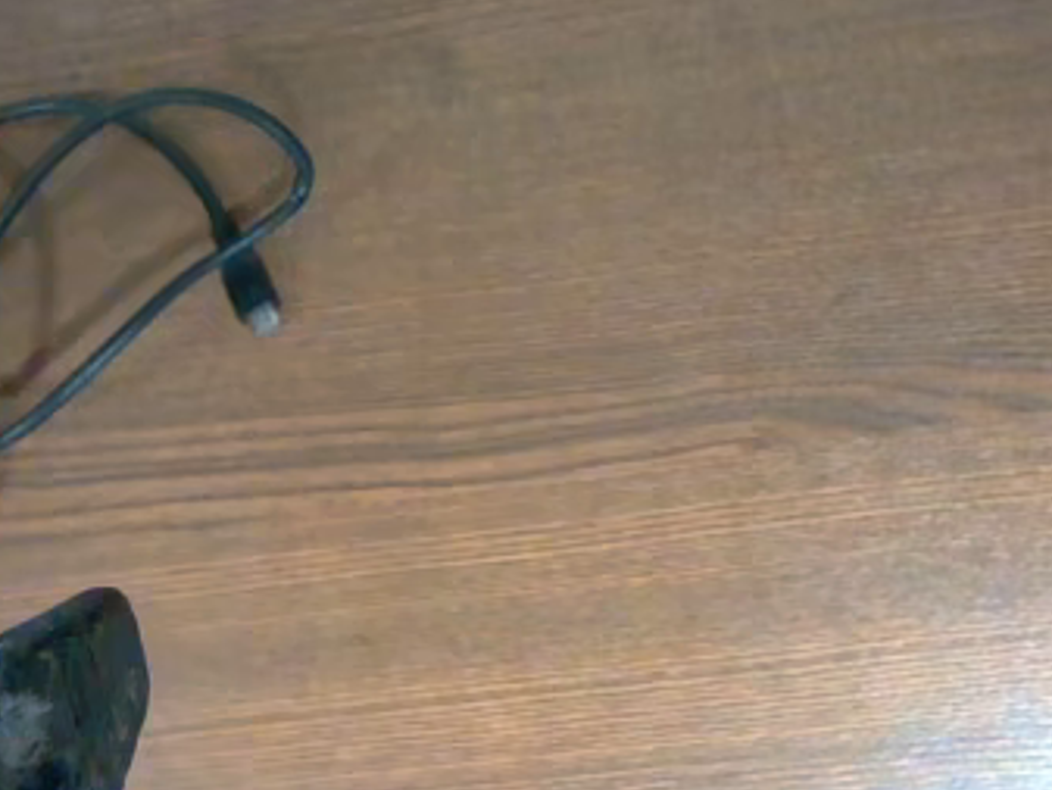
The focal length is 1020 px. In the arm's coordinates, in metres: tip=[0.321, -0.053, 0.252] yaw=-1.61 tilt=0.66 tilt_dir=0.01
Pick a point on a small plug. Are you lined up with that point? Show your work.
Small plug: pixel (248, 279)
Where the gripper would land if it went straight down: (673, 573)
Error right in the image ≈ -0.157 m
Error up in the image ≈ 0.103 m
Image right, in the arm's axes = (cos(yaw), sin(yaw)) = (cos(-1.61), sin(-1.61)) = (-0.039, -0.999)
Image up, in the arm's axes = (-sin(yaw), cos(yaw)) = (0.999, -0.039)
Move = error right × image right + error up × image up = -0.157 × (-0.039, -0.999) + 0.103 × (0.999, -0.039) = (0.109, 0.153) m
Target = tip + move = (0.321, -0.053) + (0.109, 0.153) = (0.430, 0.100) m
Length of the move = √(0.109² + 0.153²) = 0.188 m
Lined up (within 0.02 m)? 0.188 ≥ 0.02, so no
